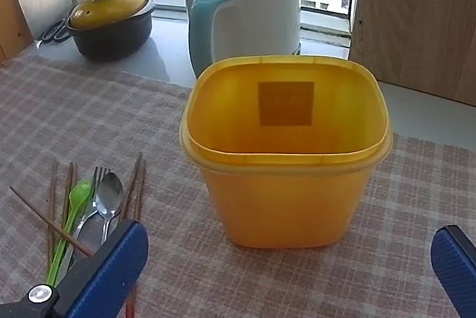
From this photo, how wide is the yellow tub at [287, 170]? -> 133 millimeters
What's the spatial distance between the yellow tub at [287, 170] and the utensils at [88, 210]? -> 257 millimeters
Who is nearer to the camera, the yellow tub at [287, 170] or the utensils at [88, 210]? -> The yellow tub
